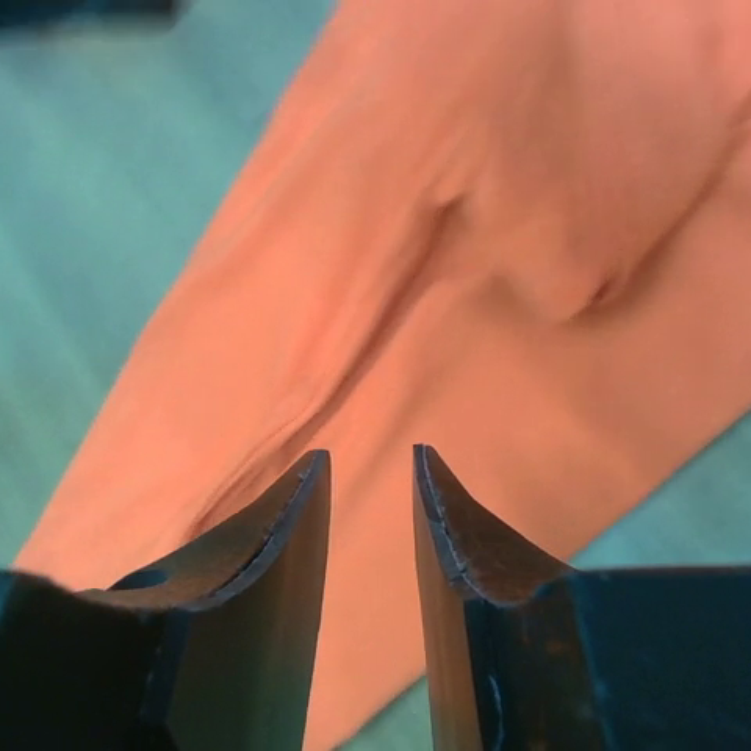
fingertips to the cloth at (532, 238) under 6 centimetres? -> no
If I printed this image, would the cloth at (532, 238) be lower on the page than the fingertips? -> no
